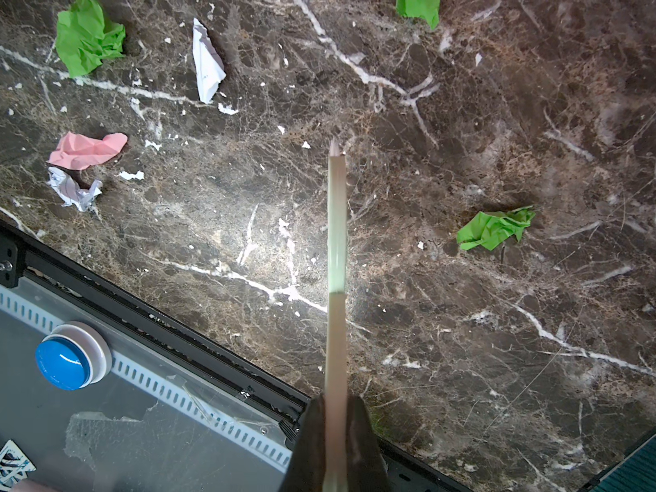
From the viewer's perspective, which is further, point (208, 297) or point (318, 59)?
point (208, 297)

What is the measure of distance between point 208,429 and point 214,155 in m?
0.350

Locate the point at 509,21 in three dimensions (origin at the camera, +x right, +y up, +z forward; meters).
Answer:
(0.148, 0.170, 0.228)

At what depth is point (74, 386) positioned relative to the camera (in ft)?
1.187

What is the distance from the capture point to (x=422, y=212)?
27.5cm

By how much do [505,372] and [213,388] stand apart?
0.361m

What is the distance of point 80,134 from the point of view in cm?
31.4

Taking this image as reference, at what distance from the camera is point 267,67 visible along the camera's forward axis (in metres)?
0.267

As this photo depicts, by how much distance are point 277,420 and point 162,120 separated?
0.366 metres

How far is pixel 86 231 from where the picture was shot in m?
0.345

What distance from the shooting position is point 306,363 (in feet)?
1.115

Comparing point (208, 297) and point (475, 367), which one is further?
point (208, 297)

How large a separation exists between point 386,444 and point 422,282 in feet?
0.687

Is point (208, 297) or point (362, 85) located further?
point (208, 297)

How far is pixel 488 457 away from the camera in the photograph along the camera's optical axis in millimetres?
330

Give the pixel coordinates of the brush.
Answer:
(336, 238)

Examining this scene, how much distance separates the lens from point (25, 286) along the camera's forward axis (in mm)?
378

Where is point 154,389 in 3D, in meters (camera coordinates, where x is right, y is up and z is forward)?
(-0.246, -0.191, 0.388)
